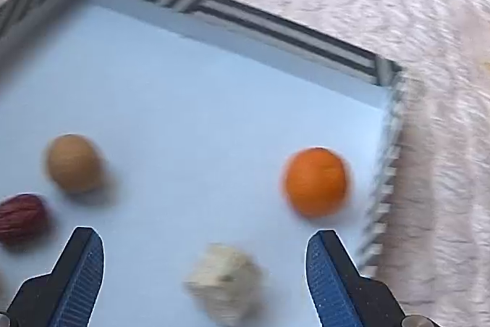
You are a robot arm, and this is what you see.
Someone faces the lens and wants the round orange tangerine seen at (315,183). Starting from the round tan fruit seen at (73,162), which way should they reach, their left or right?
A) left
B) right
A

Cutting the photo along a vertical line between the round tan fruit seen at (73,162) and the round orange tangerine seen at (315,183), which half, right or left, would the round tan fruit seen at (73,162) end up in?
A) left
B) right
A

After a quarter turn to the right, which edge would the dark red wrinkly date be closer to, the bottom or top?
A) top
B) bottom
A

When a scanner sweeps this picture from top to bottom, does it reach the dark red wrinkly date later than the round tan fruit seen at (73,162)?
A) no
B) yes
B

